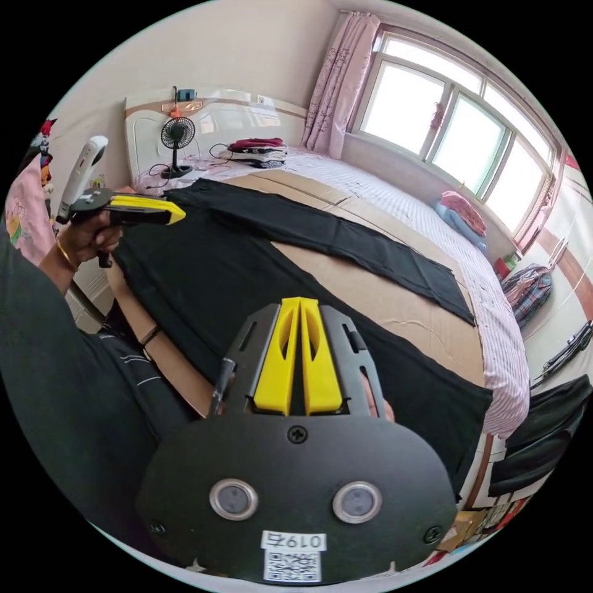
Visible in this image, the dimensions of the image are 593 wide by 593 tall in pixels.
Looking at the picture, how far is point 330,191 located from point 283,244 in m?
0.716

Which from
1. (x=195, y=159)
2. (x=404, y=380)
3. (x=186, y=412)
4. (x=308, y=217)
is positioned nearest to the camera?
(x=186, y=412)

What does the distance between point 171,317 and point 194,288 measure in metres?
0.082

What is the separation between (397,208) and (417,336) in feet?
4.331

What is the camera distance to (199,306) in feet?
1.053

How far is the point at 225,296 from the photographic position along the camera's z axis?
34.6cm

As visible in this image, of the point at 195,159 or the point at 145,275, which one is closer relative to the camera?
the point at 145,275

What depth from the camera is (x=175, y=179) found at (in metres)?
0.731

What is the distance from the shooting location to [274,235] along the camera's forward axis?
486mm

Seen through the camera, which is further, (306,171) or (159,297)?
(306,171)

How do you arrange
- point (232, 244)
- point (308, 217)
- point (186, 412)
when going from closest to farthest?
point (186, 412) < point (232, 244) < point (308, 217)

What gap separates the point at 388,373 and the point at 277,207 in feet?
2.164

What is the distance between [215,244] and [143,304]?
241mm

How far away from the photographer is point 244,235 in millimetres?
468

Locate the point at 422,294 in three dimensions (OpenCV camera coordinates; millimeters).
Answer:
(422, -23, 488)

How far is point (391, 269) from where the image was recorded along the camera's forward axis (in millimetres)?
525

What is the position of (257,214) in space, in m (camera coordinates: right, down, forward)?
(-0.133, -0.302, 0.550)

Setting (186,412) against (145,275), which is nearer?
(186,412)

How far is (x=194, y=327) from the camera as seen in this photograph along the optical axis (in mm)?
295

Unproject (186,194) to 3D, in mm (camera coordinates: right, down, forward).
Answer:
(-464, -452, 564)

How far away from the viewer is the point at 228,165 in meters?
1.017

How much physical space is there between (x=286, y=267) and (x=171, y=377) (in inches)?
13.55

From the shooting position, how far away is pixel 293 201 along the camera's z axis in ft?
2.298
